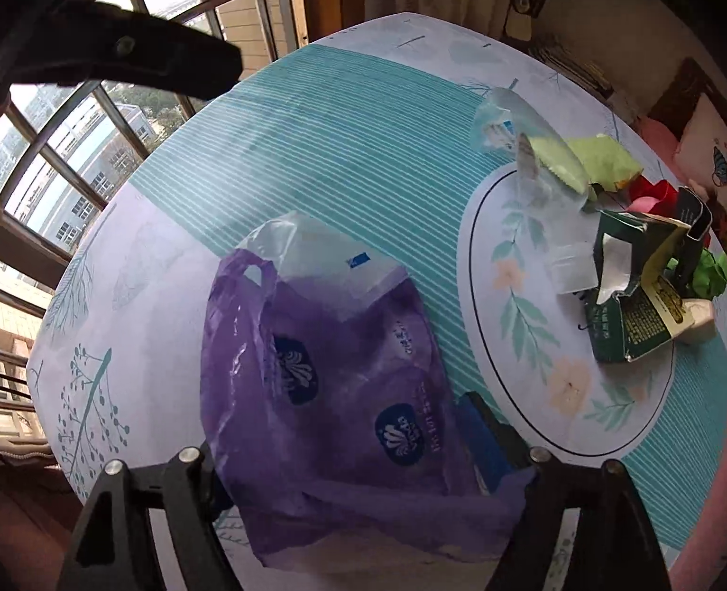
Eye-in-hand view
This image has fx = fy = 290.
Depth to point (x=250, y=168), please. 0.163 meters
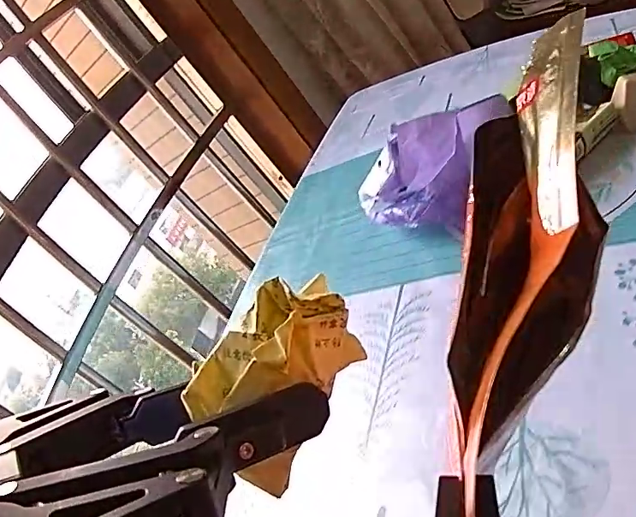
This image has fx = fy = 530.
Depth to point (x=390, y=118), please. 0.649 meters
